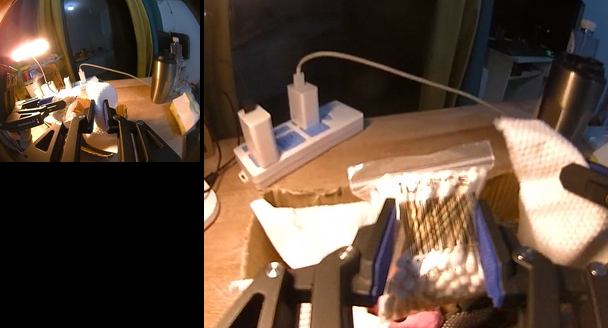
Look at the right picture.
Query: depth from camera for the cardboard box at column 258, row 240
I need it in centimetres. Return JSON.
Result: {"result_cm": 14.8}
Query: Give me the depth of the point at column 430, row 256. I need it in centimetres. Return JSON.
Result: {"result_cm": 10.5}
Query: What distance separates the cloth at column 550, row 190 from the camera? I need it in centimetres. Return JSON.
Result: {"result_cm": 14.1}
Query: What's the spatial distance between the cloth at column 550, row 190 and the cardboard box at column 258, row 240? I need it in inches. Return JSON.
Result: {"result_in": 7.9}
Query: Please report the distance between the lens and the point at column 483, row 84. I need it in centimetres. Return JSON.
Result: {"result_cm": 109.6}
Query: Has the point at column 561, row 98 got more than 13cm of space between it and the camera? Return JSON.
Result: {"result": true}
